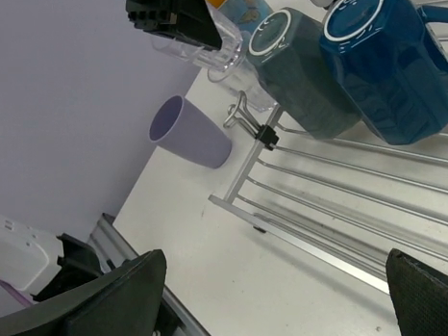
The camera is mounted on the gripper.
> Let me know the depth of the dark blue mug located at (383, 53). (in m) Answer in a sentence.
In camera coordinates, the dark blue mug located at (383, 53) has a depth of 0.250 m.
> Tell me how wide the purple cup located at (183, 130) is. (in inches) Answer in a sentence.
For the purple cup located at (183, 130), the width is 2.7 in.
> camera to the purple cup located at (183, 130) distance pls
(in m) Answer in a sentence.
The camera sees the purple cup located at (183, 130) at a depth of 0.508 m.
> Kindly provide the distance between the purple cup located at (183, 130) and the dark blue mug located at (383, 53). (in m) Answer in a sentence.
The distance from the purple cup located at (183, 130) to the dark blue mug located at (383, 53) is 0.324 m.
